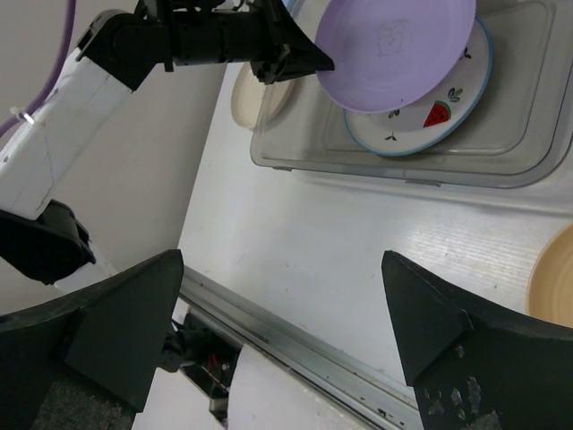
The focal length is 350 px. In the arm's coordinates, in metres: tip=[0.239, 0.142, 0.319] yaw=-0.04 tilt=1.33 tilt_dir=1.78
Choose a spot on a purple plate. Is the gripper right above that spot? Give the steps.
Purple plate: at (392, 48)
Where the gripper would land: (504, 305)
Error right in the image ≈ -0.046 m
Error up in the image ≈ 0.306 m
Image right, in the arm's axes = (cos(yaw), sin(yaw)) = (cos(-0.04), sin(-0.04)) = (0.999, -0.040)
Image up, in the arm's axes = (-sin(yaw), cos(yaw)) = (0.040, 0.999)
Move = error right × image right + error up × image up = -0.046 × (0.999, -0.040) + 0.306 × (0.040, 0.999) = (-0.034, 0.308) m
Goal = tip + move = (0.239, 0.142) + (-0.034, 0.308) = (0.205, 0.450) m
Distance to move = √((-0.034)² + 0.308²) = 0.310 m
Lined up (within 0.02 m)? 0.310 ≥ 0.02, so no
